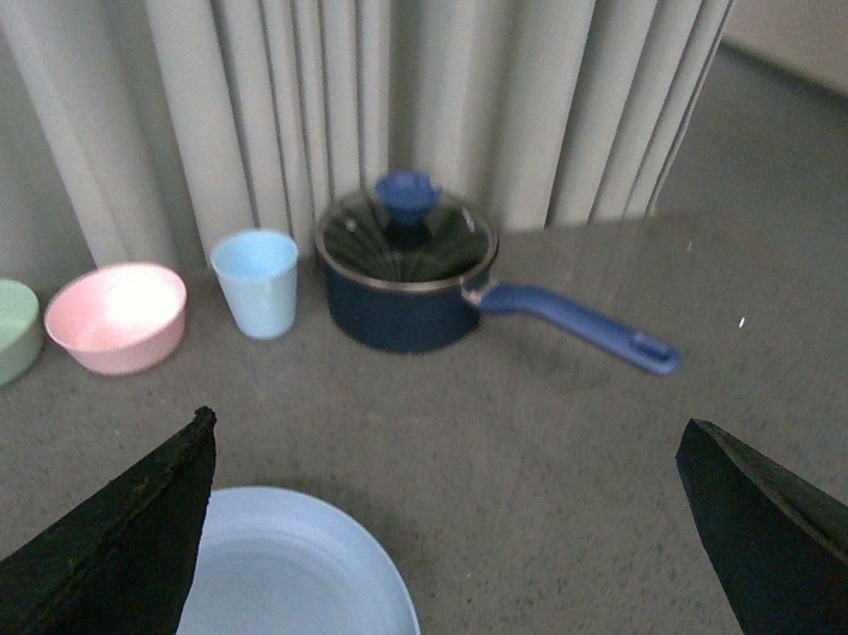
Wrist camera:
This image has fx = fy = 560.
Does the blue plate @ (293,571) appear on the left or right relative to the tool tip?
left
Along the direction of approach, how far does the blue plate @ (293,571) lie ahead of the tips? Give it in centimeters. Digits only.
15.6
Gripper vs the blue plate @ (293,571) in the camera picture: move up or move down to point straight at it?
down
